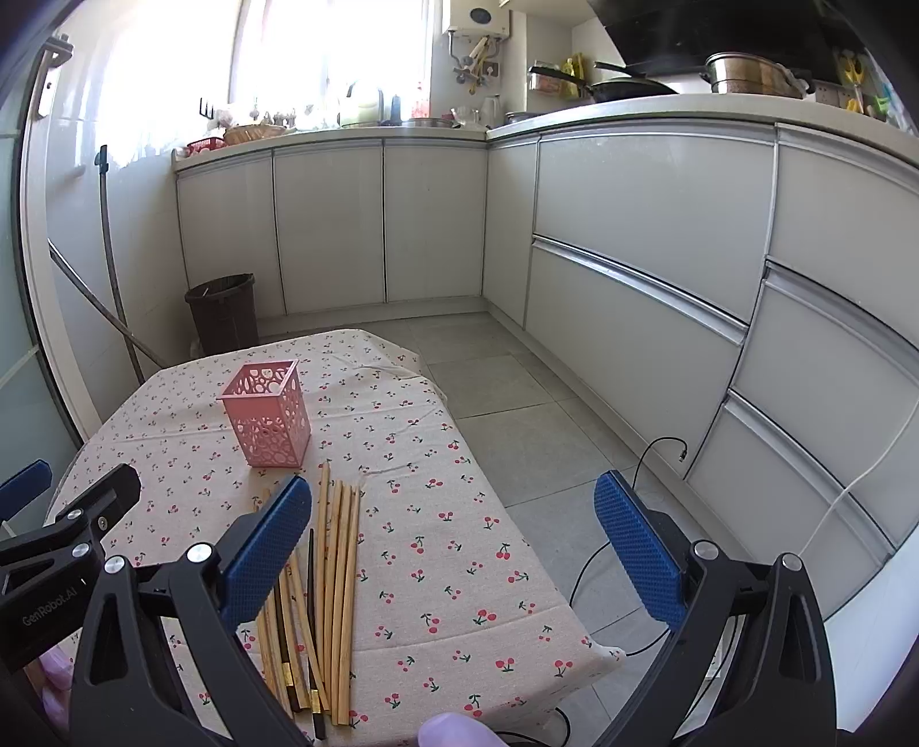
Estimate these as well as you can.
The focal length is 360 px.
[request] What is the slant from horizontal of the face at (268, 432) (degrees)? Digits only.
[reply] 89
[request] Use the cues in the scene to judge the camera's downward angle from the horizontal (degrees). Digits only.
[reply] 30
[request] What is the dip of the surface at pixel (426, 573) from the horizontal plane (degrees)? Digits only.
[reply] 0
